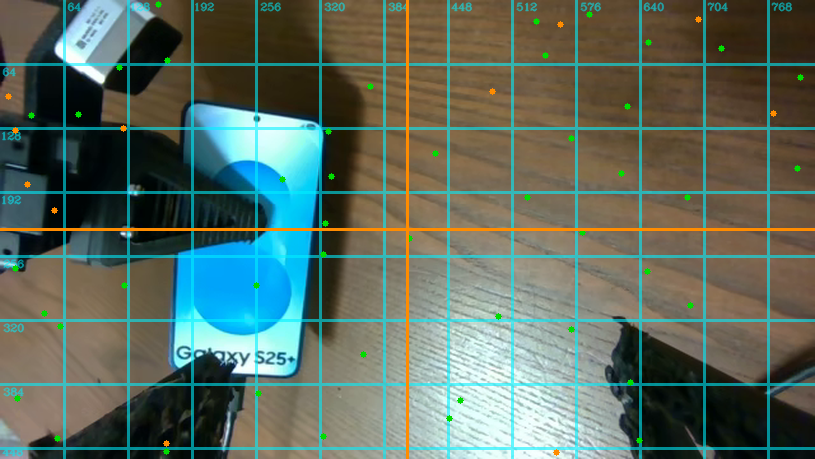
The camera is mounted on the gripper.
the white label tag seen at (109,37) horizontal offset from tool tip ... left by 13 centimeters
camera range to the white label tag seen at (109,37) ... 18 centimeters
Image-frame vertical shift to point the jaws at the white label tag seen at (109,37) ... up
